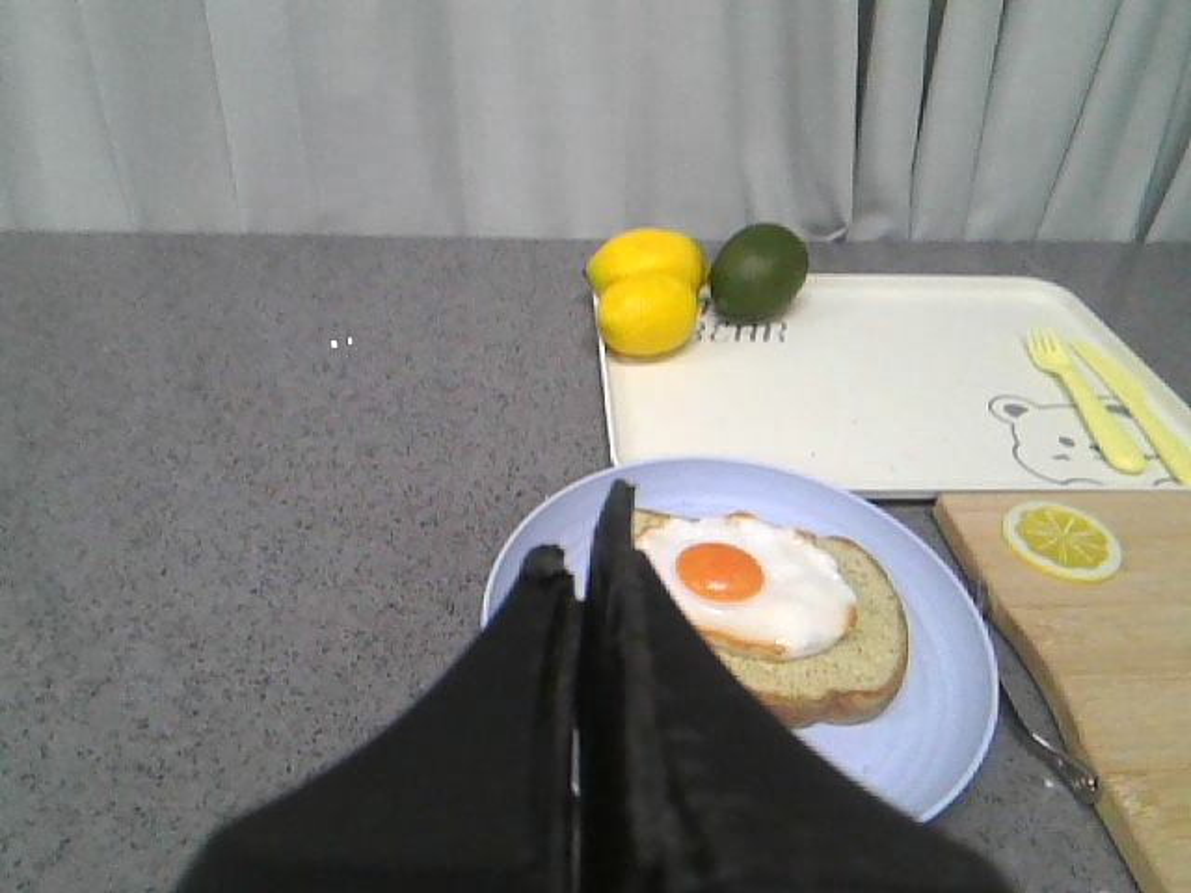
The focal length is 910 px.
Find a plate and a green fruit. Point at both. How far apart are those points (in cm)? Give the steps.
Plate: pixel (916, 754), depth: about 38.2 cm
Green fruit: pixel (758, 270), depth: about 65.0 cm
Gap across the image: about 24.1 cm
Depth gap = 65.0 - 38.2 = 26.8 cm
Total distance = sqrt(gap across the image^2 + depth gap^2) = sqrt(24.1^2 + 26.8^2) = 36.0 cm
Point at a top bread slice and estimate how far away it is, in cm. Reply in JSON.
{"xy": [845, 683], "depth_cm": 39.1}
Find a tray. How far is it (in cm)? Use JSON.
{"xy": [896, 386], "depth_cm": 61.8}
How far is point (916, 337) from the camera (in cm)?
67.3
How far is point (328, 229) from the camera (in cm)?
78.1
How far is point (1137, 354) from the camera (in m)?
0.67
